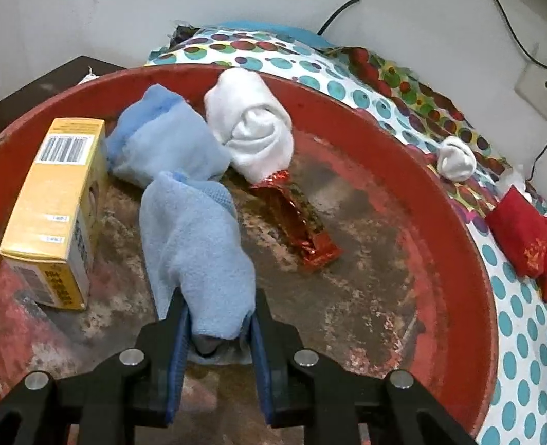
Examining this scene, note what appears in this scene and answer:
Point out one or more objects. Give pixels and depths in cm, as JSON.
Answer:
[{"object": "blue sock", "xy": [198, 248], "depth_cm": 10.4}, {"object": "red tray", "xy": [455, 228], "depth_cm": 20.8}]

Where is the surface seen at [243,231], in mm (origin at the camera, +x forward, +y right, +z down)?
(189, -18, 5)

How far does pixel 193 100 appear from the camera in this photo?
0.780 feet

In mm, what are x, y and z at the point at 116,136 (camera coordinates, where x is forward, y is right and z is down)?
(162, -90, -50)

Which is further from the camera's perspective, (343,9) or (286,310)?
(343,9)

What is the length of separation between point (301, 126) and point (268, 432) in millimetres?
234

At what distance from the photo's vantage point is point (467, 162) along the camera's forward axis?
0.925ft

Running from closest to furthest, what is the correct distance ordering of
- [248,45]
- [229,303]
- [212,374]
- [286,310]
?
[229,303] → [212,374] → [286,310] → [248,45]

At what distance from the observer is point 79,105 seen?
0.577 ft

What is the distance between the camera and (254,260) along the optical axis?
0.179 metres

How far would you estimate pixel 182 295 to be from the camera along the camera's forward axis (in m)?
0.101

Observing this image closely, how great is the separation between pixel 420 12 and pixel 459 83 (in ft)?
0.364

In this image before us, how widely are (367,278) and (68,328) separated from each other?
17.4cm

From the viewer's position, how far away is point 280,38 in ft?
1.152

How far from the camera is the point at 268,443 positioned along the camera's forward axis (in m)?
0.120

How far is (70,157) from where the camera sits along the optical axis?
0.392ft

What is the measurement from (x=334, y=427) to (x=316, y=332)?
111 millimetres

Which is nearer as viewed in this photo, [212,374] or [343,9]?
[212,374]
